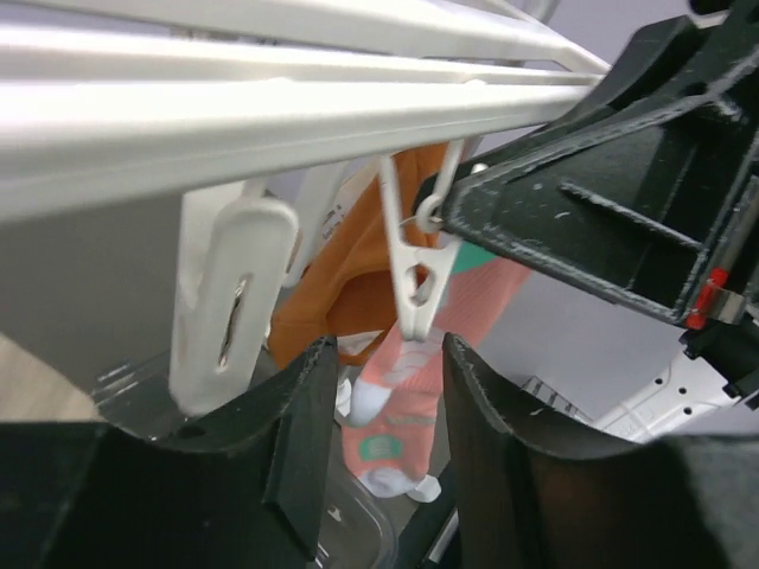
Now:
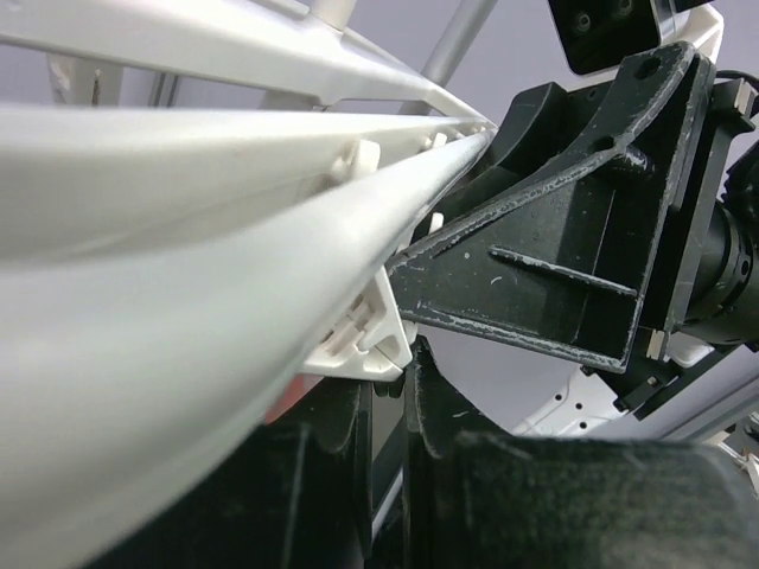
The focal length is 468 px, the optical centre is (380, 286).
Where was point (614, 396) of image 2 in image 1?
[724, 381]
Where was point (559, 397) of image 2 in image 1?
[659, 381]
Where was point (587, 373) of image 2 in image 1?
[692, 357]
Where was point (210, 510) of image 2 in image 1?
on the gripper
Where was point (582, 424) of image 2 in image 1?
[687, 410]
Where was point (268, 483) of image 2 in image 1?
on the gripper
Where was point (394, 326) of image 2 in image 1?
moved
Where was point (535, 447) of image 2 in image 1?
on the gripper
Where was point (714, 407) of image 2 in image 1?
out of view
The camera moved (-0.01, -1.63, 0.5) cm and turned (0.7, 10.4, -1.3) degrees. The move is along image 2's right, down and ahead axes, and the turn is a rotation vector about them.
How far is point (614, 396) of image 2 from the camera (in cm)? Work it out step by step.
In image 1: (724, 381)
Lens distortion: too large to triangulate
Depth by eye ≈ 46.8 cm
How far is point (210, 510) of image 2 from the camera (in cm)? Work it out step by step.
In image 1: it moves with the camera, so can't triangulate
Depth by eye ≈ 3.2 cm
